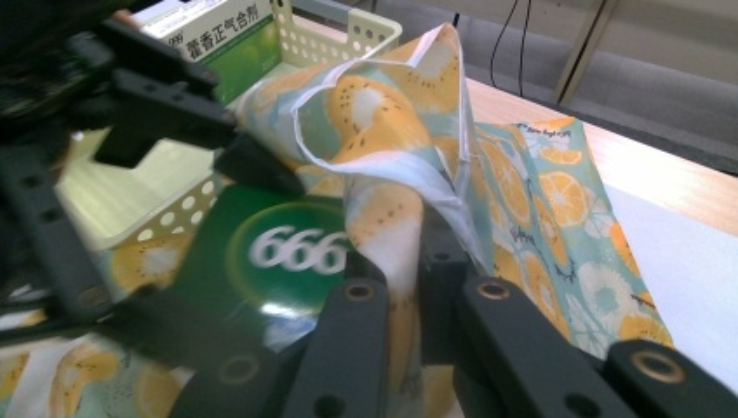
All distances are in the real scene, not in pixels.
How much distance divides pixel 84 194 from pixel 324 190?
0.272m

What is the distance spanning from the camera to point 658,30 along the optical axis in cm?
113.6

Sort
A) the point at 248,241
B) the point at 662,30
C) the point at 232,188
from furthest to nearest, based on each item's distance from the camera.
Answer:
the point at 662,30, the point at 232,188, the point at 248,241

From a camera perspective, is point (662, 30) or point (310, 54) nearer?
point (310, 54)

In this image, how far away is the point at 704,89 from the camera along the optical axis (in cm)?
145.0

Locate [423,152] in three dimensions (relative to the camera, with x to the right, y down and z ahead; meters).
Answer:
(0.014, -0.015, 0.098)

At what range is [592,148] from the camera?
375mm

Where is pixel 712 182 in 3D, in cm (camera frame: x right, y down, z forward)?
(31.6, -2.4, 34.5)

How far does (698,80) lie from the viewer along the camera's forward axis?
58.33 inches

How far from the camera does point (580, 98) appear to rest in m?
1.460

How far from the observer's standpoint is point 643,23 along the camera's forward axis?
1143mm

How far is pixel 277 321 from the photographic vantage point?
11.3 centimetres

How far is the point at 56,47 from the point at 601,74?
1841 mm

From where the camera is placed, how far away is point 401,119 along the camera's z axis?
4.15 inches

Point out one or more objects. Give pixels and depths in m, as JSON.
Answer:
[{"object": "box", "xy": [279, 253], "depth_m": 0.144}, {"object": "bag", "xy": [392, 148], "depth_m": 0.097}]

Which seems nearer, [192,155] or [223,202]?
[223,202]

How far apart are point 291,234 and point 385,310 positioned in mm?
92

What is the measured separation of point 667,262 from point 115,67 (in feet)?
1.141
